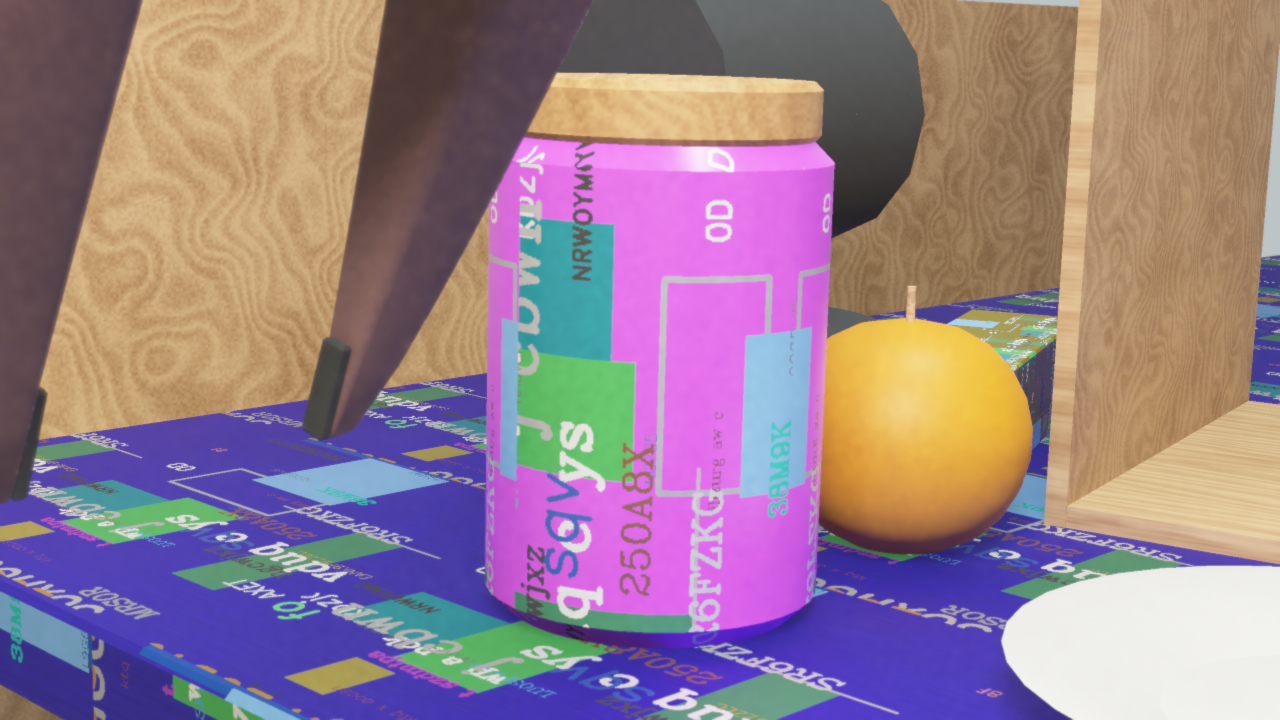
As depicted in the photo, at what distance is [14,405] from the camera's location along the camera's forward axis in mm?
222

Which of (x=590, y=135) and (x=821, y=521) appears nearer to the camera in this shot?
(x=590, y=135)

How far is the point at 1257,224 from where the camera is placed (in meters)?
0.720

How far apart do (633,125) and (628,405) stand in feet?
0.214

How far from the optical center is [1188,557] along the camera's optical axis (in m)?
0.536

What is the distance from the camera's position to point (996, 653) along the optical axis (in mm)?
447

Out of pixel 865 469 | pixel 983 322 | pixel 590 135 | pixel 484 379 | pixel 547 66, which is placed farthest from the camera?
pixel 484 379

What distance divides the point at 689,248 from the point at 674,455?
0.049 meters

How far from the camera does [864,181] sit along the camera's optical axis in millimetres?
711

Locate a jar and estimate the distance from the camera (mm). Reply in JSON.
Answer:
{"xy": [659, 359], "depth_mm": 426}

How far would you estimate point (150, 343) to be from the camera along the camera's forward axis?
821 mm

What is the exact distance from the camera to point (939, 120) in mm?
1229

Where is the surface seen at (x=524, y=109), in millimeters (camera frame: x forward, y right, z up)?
(271, -17, 37)

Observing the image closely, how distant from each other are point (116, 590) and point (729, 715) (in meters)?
0.176

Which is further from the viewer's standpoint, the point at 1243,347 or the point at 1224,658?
the point at 1243,347

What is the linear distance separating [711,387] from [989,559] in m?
0.140

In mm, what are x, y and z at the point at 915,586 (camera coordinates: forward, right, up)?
(501, 76, -62)

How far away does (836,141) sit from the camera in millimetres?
687
